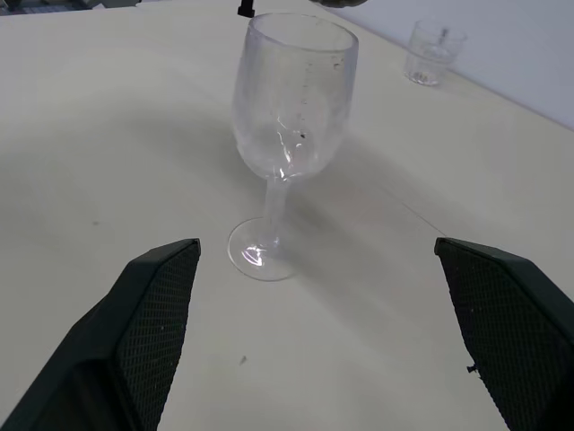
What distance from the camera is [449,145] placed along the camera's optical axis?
0.460 meters

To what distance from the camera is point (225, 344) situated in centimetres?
23.2

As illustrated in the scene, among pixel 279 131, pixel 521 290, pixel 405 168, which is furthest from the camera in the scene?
pixel 405 168

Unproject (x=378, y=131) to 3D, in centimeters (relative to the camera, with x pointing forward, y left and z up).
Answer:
(45.4, -12.5, 10.7)

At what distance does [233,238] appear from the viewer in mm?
295

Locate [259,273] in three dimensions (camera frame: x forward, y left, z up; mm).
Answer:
(275, 17, -45)

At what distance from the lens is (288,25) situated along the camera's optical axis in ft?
0.625

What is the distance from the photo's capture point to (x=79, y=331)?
6.1 cm

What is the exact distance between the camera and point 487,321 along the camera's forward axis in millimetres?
78

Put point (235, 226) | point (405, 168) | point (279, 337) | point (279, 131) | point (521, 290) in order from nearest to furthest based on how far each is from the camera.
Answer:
point (521, 290) < point (279, 131) < point (279, 337) < point (235, 226) < point (405, 168)

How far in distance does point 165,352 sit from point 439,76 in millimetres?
624

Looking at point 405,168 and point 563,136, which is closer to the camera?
point 405,168

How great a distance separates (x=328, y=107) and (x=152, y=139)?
0.801 ft

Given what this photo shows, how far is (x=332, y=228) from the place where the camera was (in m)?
0.321

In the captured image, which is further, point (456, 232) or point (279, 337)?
point (456, 232)

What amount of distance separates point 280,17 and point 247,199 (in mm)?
168

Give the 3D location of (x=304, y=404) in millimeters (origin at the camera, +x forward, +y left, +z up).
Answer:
(213, -14, -114)

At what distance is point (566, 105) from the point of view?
53.8 centimetres

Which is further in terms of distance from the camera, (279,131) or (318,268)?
(318,268)

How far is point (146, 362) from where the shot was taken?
6.6 centimetres

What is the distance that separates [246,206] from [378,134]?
8.71 inches

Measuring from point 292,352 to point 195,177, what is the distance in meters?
0.186

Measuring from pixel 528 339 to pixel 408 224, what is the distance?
28.7 centimetres
